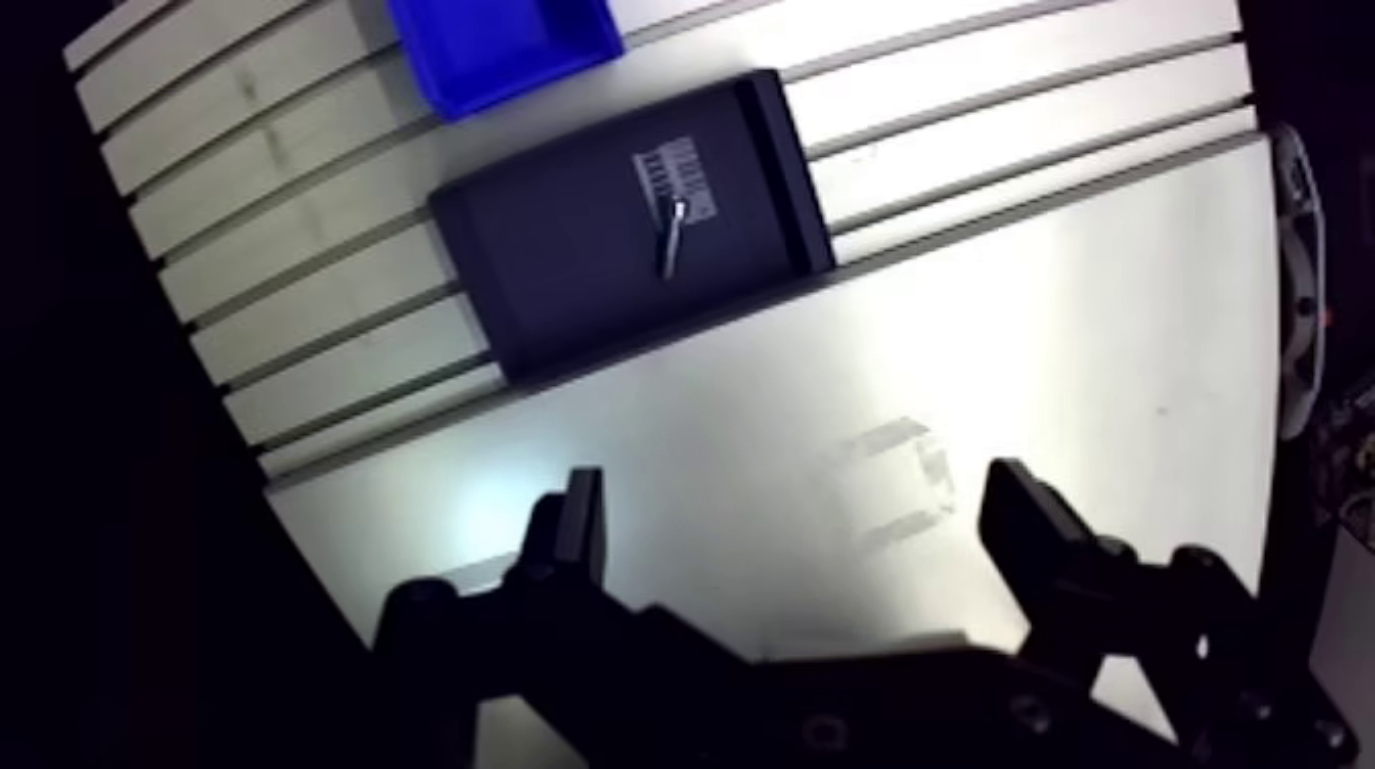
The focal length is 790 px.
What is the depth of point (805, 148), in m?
0.456
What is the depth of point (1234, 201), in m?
0.460
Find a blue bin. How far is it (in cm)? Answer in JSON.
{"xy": [490, 46], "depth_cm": 41.4}
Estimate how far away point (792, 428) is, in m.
0.512
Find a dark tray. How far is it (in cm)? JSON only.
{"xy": [547, 219], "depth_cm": 45.5}
